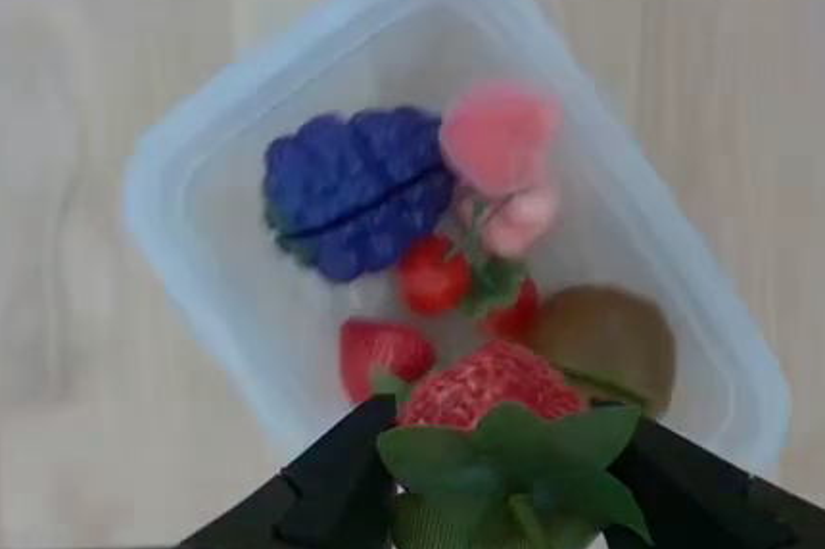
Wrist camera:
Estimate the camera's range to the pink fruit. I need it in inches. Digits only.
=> 7
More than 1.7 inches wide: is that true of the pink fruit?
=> no
